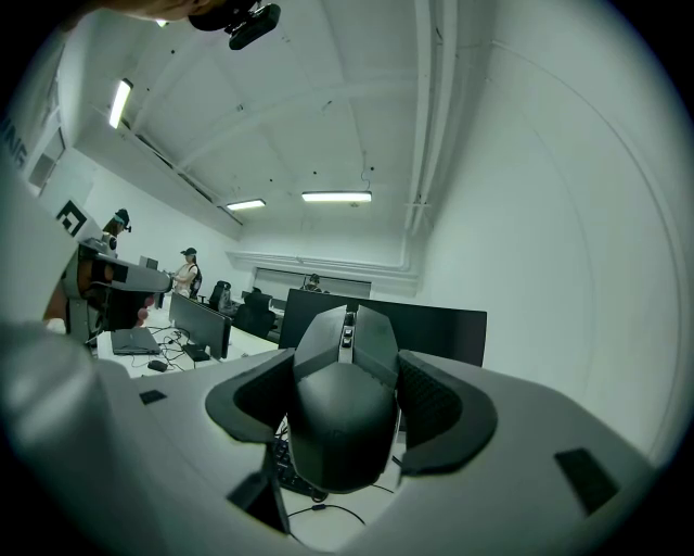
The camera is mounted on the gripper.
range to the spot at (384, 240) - 3.65 m
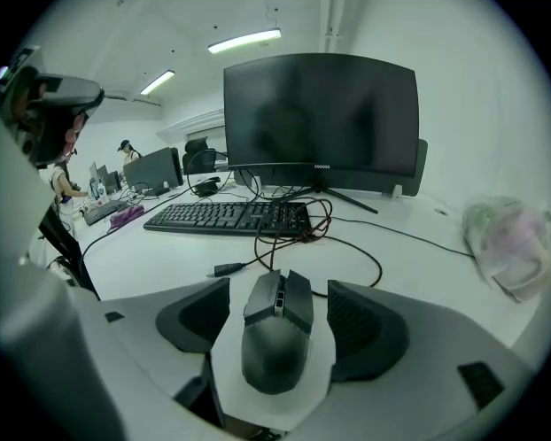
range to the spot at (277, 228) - 0.26 m
